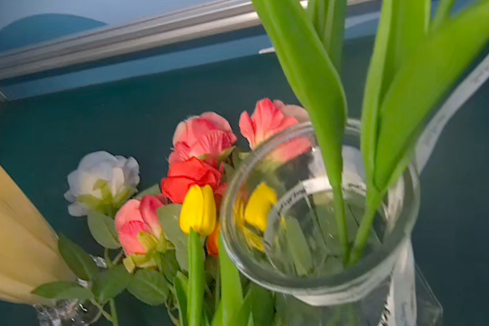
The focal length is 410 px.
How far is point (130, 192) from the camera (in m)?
0.501
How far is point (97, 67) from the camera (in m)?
0.685
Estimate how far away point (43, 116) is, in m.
0.738
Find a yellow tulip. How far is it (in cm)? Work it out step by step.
Pixel: (196, 219)
Opposite edges: (198, 186), (198, 233)
Size in pixels = 233 - 186 = 47 px
Actual size ≈ 4.1 cm
Depth = focal length * actual size / size in pixels = 410 * 4.1 / 47 = 35.8 cm
